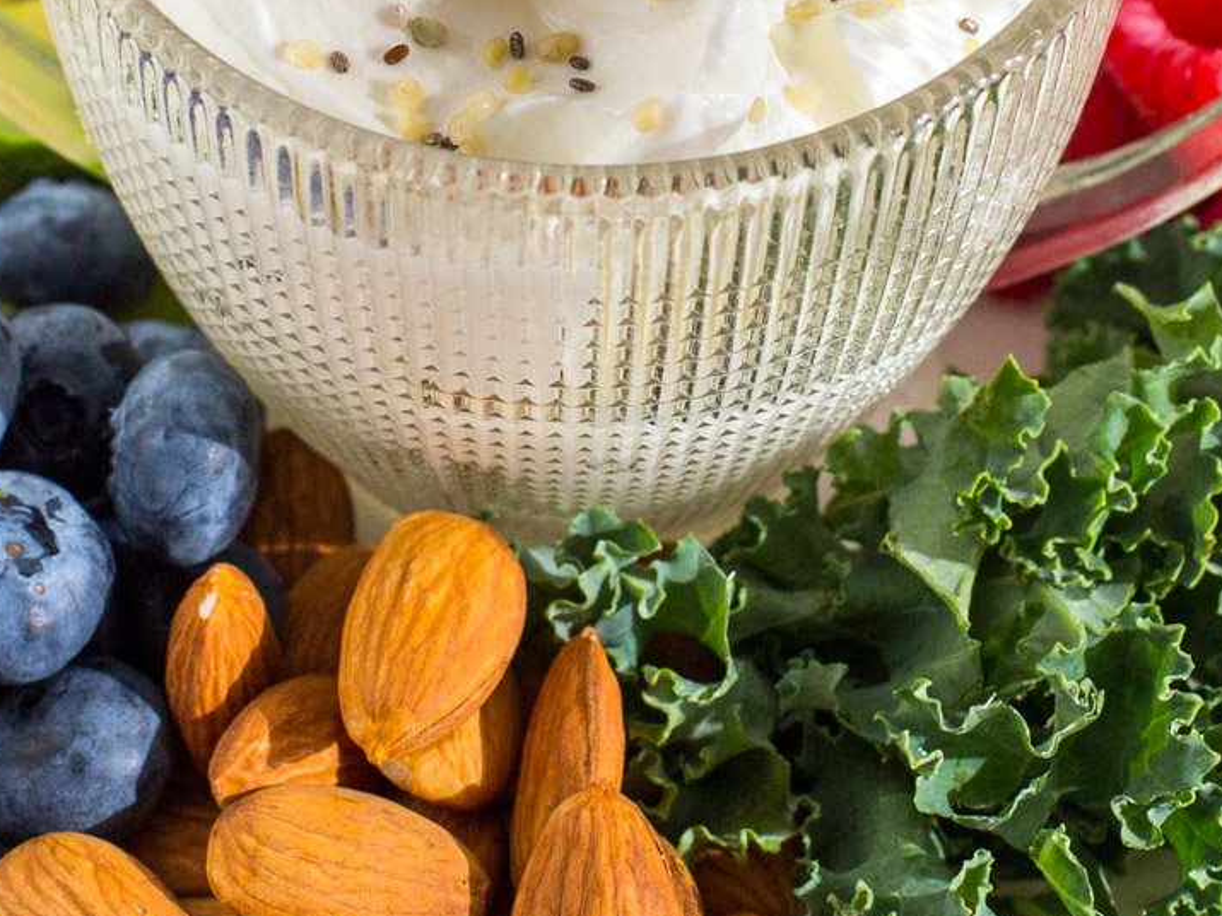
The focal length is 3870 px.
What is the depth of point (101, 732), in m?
0.30
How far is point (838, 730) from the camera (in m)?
0.31
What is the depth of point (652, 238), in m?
0.28
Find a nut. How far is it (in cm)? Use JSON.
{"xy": [342, 870], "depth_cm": 28.8}
